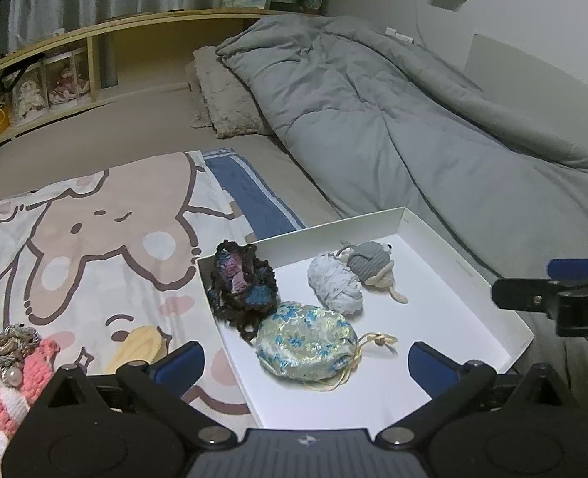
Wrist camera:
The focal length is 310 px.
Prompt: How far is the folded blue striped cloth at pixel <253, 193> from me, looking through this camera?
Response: 52.3 centimetres.

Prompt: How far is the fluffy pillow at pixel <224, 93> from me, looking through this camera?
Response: 74.9 centimetres.

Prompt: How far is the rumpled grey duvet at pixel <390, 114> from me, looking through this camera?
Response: 57.7 centimetres.

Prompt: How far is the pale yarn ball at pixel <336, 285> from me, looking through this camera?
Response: 33.1 centimetres.

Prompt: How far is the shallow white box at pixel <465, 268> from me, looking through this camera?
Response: 36.7 centimetres.

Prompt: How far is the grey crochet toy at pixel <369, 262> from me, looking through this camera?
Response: 35.8 centimetres.

